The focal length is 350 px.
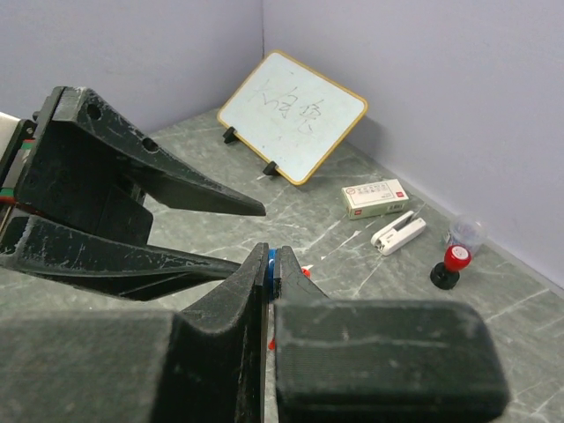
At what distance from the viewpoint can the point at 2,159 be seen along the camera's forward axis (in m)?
0.15

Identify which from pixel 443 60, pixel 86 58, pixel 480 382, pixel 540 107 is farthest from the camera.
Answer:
pixel 86 58

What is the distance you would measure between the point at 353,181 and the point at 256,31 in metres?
0.47

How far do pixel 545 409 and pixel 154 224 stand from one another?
643 mm

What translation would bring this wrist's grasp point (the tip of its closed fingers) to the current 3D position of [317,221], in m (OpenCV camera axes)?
(0.057, 0.006, 0.492)

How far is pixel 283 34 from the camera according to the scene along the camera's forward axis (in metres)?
0.82

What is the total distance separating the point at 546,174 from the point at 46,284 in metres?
0.79

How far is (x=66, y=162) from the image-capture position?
16.6 cm

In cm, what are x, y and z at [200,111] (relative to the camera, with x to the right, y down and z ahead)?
(-22.8, -25.3, 89.5)

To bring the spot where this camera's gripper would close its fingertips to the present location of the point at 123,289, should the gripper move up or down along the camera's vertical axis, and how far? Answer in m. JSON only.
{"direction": "down", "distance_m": 0.030}

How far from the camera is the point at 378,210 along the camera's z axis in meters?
0.64

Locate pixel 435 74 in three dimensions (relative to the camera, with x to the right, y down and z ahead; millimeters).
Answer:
(248, -226, 578)

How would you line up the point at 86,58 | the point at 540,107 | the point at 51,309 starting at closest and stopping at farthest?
the point at 540,107 → the point at 51,309 → the point at 86,58

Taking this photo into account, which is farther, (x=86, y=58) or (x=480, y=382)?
(x=86, y=58)

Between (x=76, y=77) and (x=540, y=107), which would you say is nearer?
(x=540, y=107)

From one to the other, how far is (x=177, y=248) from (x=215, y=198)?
41.1cm

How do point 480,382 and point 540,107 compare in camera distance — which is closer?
point 480,382

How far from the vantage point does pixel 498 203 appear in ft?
1.96

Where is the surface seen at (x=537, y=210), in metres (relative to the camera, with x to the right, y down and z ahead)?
(0.399, 0.002, 0.550)

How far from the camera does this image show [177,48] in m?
0.76

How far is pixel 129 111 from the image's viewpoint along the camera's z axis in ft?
2.52

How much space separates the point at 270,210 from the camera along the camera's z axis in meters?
0.66

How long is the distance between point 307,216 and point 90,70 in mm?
509

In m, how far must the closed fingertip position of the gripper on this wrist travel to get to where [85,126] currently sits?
0.11

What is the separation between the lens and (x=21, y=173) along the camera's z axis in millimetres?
148

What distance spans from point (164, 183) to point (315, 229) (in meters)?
0.45

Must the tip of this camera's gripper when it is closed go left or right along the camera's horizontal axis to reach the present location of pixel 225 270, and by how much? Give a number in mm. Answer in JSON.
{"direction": "left", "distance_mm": 33}
